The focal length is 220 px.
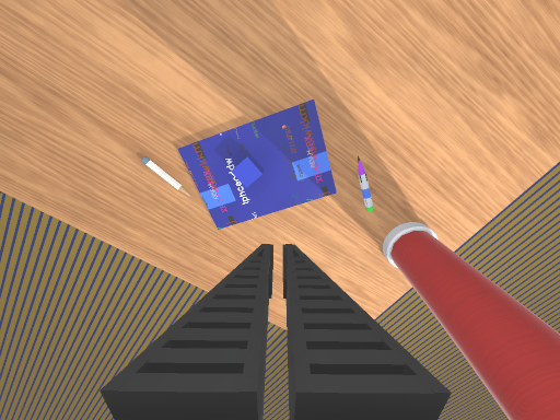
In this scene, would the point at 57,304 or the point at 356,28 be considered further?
the point at 57,304

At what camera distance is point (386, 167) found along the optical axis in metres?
0.35

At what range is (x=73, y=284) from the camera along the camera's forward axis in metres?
1.51

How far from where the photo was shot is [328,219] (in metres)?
0.38

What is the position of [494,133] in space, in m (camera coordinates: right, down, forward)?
(0.323, -0.114, 0.327)

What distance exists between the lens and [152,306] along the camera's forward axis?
1.60 metres

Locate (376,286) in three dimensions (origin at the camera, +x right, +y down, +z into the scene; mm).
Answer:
(195, 153, 439)

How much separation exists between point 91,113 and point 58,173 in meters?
0.12

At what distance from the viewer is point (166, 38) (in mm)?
278

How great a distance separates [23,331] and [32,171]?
2318mm

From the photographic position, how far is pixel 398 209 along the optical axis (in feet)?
1.23

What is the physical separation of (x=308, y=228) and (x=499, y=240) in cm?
171.0

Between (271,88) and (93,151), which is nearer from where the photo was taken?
(271,88)

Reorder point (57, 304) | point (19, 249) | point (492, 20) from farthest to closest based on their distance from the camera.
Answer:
point (57, 304) > point (19, 249) > point (492, 20)

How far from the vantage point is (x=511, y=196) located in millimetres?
366

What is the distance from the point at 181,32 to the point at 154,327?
1.99m

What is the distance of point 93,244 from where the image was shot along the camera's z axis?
1389 mm
